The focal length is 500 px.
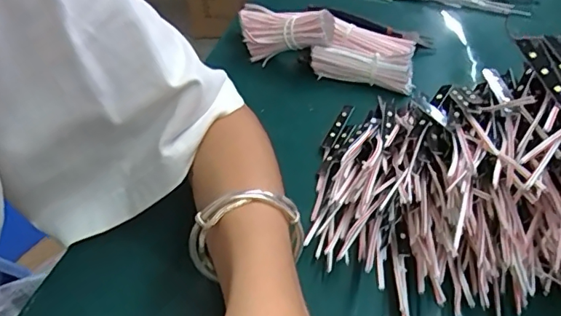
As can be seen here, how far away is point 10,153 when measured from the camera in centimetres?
26.6

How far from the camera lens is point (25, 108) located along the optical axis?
250 millimetres

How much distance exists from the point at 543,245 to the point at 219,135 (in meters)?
0.20

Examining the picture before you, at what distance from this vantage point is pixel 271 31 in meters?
0.48

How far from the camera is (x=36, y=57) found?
9.36 inches

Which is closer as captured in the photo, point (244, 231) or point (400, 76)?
point (244, 231)

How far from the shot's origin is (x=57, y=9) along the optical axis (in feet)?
0.76

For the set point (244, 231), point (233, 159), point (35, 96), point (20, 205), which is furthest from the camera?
point (20, 205)

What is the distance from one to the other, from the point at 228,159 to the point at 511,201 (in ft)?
0.52

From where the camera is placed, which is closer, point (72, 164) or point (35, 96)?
point (35, 96)

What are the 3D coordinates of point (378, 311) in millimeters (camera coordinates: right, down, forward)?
(54, 86, 278)

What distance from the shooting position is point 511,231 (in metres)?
0.27

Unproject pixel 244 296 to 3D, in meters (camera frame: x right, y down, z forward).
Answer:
(-0.013, 0.052, 0.187)

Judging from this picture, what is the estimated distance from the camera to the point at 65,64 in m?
0.24

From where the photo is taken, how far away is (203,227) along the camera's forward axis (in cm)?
24.4

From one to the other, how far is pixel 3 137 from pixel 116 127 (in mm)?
55

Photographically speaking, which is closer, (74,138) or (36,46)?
(36,46)

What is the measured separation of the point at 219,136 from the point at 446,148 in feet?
0.45

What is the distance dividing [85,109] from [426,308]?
0.701ft

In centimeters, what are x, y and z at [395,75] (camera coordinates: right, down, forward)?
(10.2, -7.3, 44.7)

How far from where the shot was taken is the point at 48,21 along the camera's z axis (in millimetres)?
231

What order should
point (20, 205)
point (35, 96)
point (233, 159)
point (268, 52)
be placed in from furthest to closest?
point (268, 52), point (20, 205), point (233, 159), point (35, 96)

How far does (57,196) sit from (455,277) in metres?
0.24
